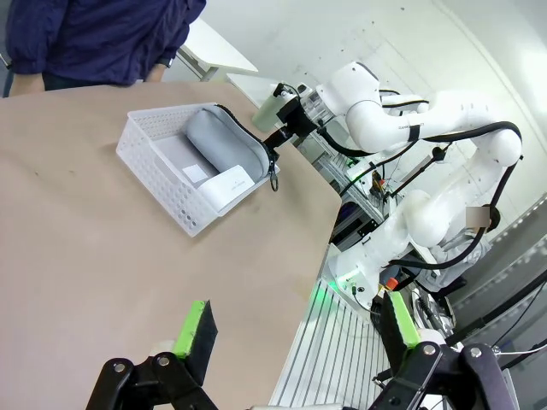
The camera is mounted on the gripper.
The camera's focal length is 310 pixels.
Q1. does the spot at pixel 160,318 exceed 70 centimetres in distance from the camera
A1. no

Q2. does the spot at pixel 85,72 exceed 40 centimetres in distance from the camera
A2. yes

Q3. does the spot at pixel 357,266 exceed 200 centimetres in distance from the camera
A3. no

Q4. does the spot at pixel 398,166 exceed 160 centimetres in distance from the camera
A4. yes

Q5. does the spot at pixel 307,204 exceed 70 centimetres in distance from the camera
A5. yes

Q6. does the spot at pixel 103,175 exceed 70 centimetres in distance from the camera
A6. no

